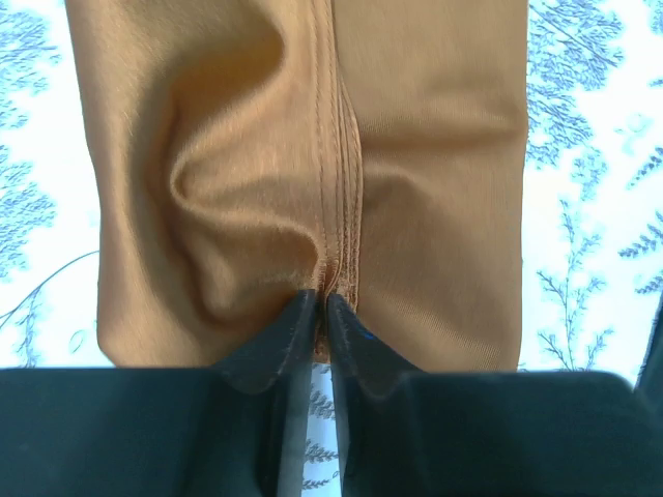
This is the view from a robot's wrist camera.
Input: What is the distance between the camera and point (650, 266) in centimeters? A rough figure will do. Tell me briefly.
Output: Point (650, 266) has a depth from the camera of 18 cm.
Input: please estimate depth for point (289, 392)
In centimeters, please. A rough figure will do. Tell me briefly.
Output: The distance between the lens and point (289, 392) is 8 cm.
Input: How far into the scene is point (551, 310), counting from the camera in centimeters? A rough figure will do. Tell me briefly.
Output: The distance from the camera to point (551, 310) is 17 cm.
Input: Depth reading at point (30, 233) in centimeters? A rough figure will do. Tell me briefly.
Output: Measured from the camera, point (30, 233) is 14 cm away.
